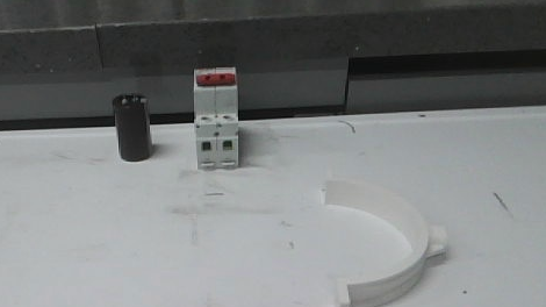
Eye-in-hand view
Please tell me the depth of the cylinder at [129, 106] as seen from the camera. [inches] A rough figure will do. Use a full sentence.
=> Relative to the camera, the cylinder at [129, 106] sits at a depth of 19 in.
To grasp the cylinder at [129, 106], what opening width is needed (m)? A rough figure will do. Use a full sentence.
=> The width across the cylinder at [129, 106] works out to 0.03 m.
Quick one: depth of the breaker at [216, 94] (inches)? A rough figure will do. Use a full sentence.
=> Looking through the camera, the breaker at [216, 94] is about 18 in away.
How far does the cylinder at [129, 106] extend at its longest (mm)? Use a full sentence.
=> Tip to tip, the cylinder at [129, 106] measures about 56 mm.
